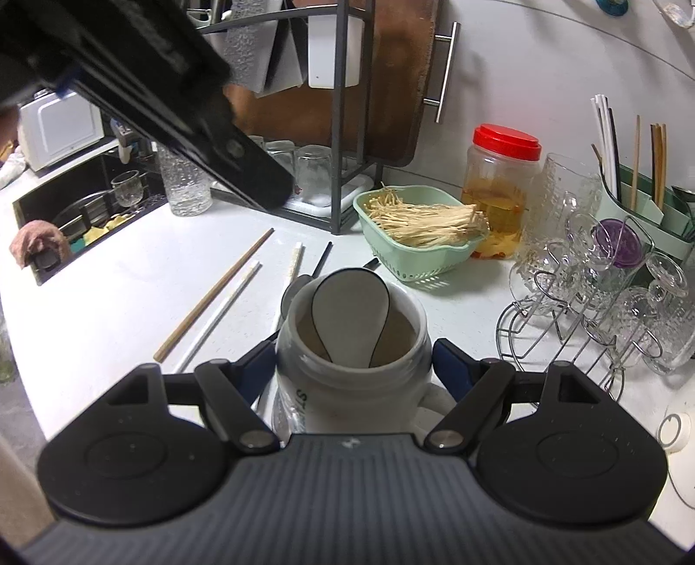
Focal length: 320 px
Give me the depth of pixel [318, 313]. (in m) Reply in plain English.
Roughly 0.129 meters from the viewpoint.
If I'm looking through this camera, how far away is pixel [491, 225]? (in m) Reply in plain English.
The camera is 0.398 meters from pixel [491, 225].
What's the z-distance of pixel [226, 200] from the camera? (in m) Reply in plain English.
That's 0.505 meters.
What distance separates pixel [318, 313] from pixel [494, 268]? (in m) Reply in plain English.
Close to 0.332 meters.
Along the viewing direction, how far away is pixel [296, 10]? (in m) Reply in plain English.
Its depth is about 0.278 meters.
Camera distance of pixel [498, 188]? (in m) Reply in plain English.
It's about 0.421 meters away.
Please report the distance between the lens and pixel [402, 463]. (in m) Reply in plain English.
I'd estimate 0.049 meters.
